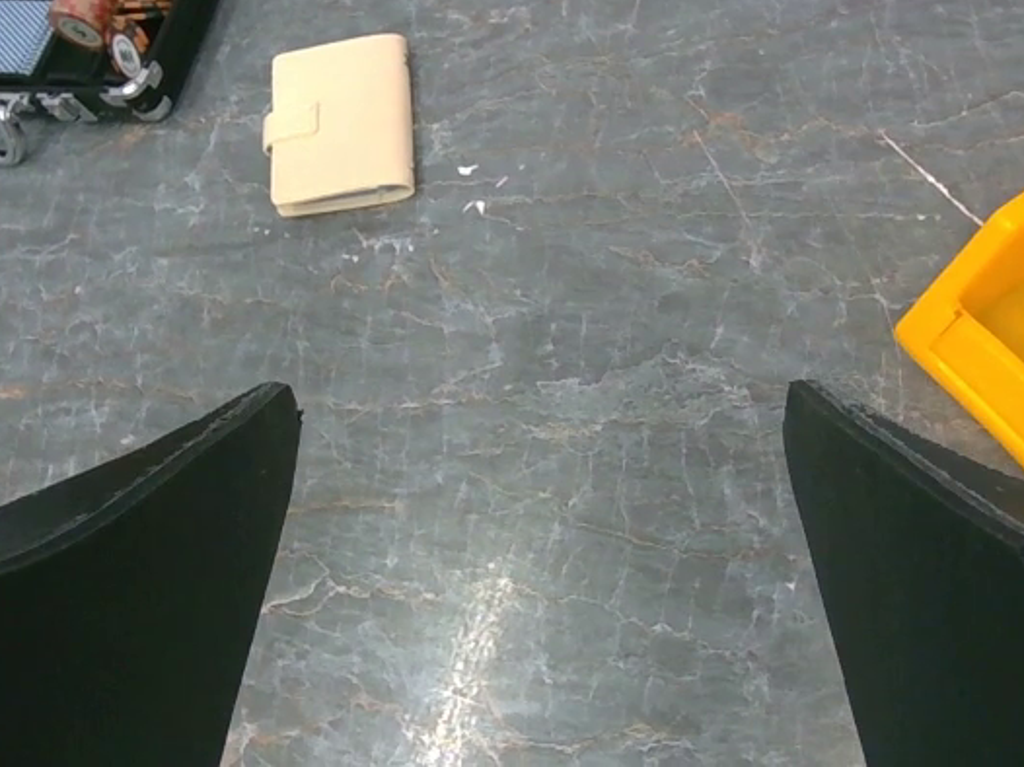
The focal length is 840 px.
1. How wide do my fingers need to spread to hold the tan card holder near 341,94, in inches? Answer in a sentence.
The real-world width of the tan card holder near 341,94 is close to 3.2 in.
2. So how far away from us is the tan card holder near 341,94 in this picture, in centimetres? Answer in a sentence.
Relative to the camera, the tan card holder near 341,94 sits at a depth of 46.7 cm.
